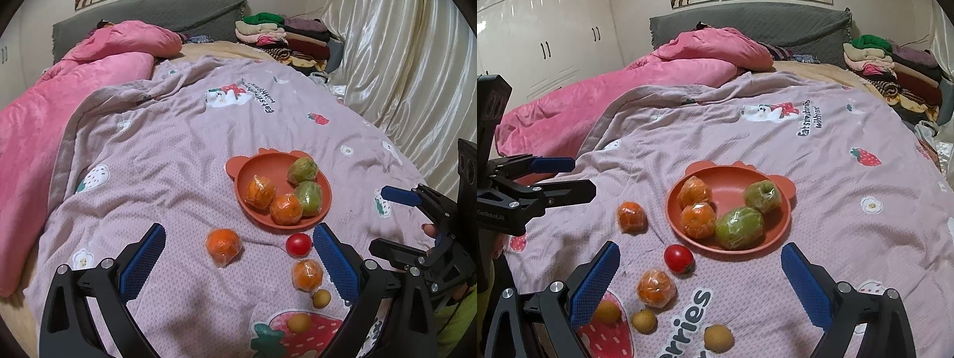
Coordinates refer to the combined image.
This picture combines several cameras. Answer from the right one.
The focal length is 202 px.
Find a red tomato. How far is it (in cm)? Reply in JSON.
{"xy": [679, 258], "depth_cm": 19.6}
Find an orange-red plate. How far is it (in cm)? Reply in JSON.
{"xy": [728, 187], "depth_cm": 28.0}
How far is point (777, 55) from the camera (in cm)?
127.6
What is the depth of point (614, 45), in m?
2.112
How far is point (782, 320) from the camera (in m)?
0.141
